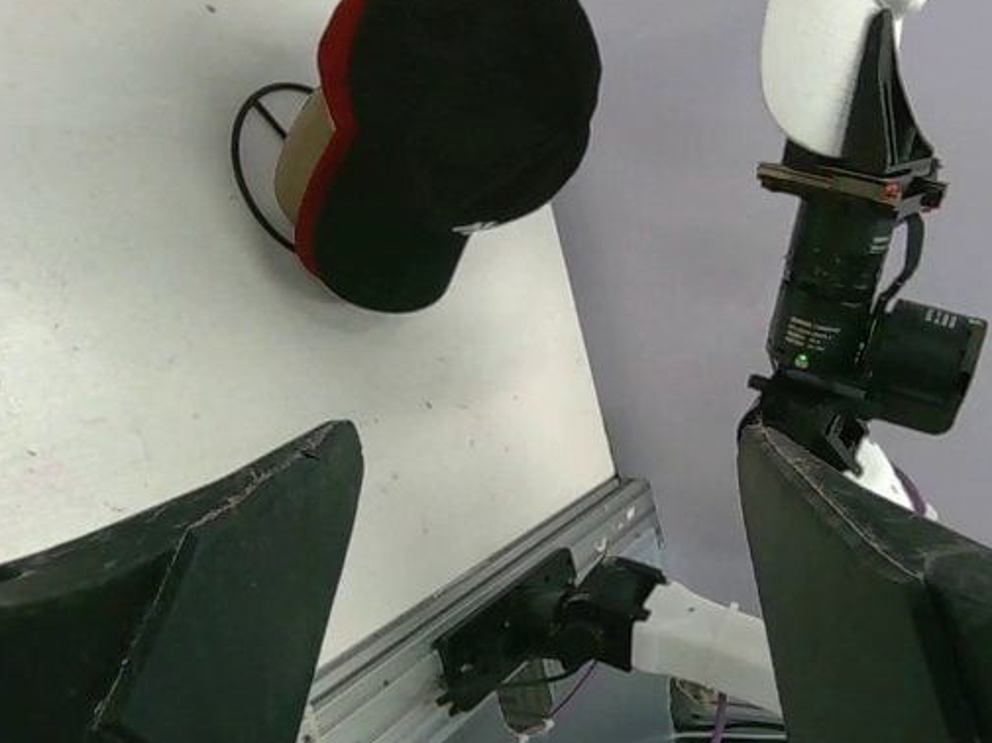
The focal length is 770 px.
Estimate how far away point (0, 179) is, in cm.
42.9
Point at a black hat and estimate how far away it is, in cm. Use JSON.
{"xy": [460, 67], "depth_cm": 45.9}
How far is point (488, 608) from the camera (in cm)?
68.2
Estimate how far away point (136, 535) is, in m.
0.09
